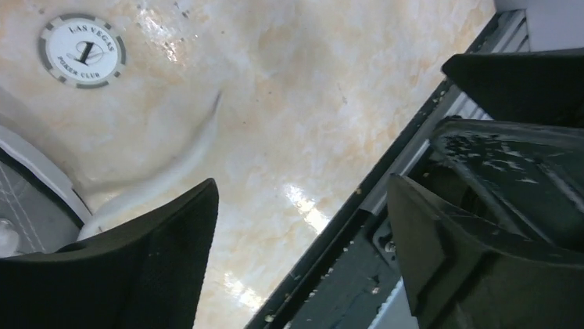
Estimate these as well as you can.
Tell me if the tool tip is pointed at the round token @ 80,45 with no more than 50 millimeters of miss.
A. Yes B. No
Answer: B
